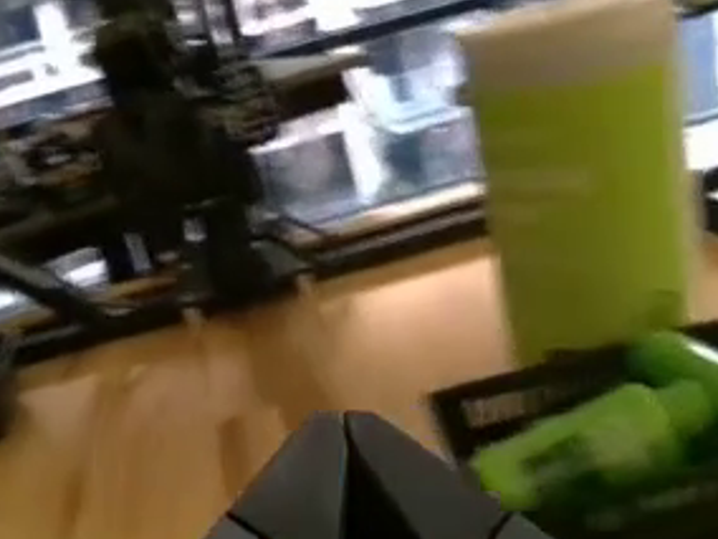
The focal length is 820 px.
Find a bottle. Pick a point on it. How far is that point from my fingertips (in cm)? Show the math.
Where the fingertips would meet: pixel (353, 439), depth ≈ 10.9 cm
Bottle: pixel (615, 439), depth ≈ 32.1 cm
Forward = object depth − fingertip depth = 32.1 − 10.9 = 21.2 cm
Right of the fingertips ≈ 12.4 cm
Down from the fingertips ≈ 3.6 cm
Distance = √(forward² + right² + down²) = √(21.2² + 12.4² + 3.6²) = 24.8 cm
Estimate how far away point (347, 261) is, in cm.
77.4
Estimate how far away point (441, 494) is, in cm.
7.9
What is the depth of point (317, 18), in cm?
357.3
